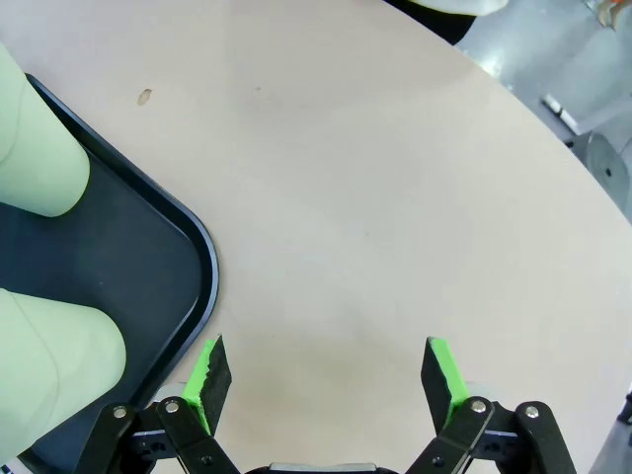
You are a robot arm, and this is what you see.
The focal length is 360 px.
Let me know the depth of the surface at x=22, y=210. 22.6cm
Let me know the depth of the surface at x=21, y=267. 21.9cm
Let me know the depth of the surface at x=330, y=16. 29.3cm
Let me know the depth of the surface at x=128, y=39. 26.4cm
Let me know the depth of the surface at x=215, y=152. 25.8cm
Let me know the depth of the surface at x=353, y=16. 29.7cm
